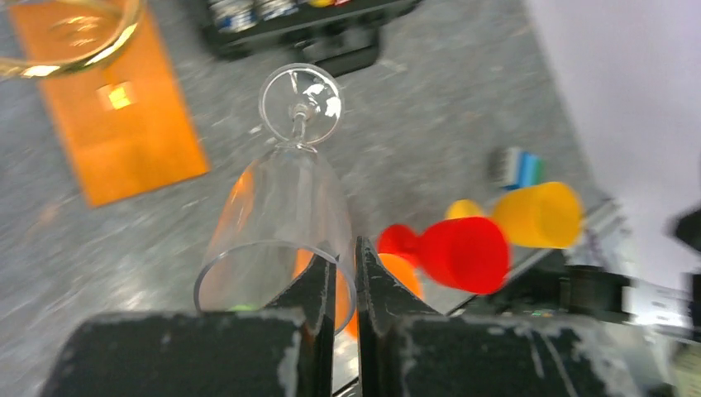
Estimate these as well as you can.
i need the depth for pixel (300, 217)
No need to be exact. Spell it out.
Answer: one hundred twenty-four millimetres
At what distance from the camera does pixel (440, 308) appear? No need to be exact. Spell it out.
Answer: five hundred thirty-seven millimetres
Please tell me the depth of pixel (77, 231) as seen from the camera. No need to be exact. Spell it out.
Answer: three hundred sixty-six millimetres
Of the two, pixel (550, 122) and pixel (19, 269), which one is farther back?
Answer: pixel (550, 122)
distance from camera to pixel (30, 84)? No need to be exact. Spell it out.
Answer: three hundred sixty-two millimetres
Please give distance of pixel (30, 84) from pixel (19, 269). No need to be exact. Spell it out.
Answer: one hundred eighty-six millimetres
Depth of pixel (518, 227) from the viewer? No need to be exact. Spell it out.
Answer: four hundred forty millimetres
